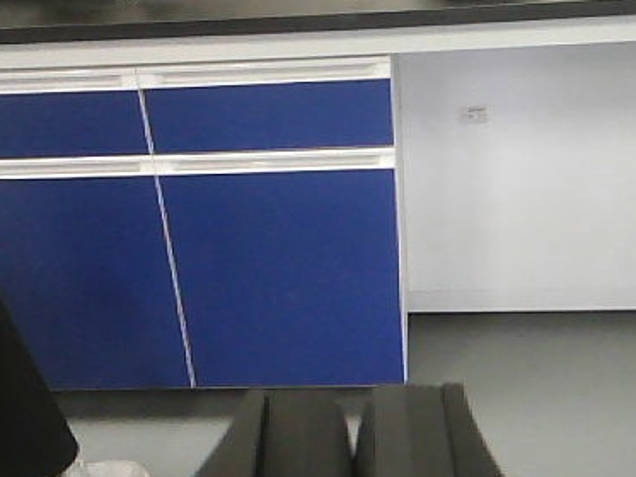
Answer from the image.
The camera sees the spot at (203, 150) at a depth of 136 cm.
From the camera's viewpoint, the closer of the spot at (340, 435) and the spot at (98, 377) is the spot at (340, 435).
In terms of distance to the camera, between the spot at (127, 72) and the spot at (422, 353) the larger belongs to the spot at (422, 353).
The camera sees the spot at (137, 404) at a depth of 166 cm.
From where the picture was taken, the spot at (572, 442) is about 146 cm away.
The distance of the spot at (127, 72) from the spot at (422, 353) is about 83 cm.
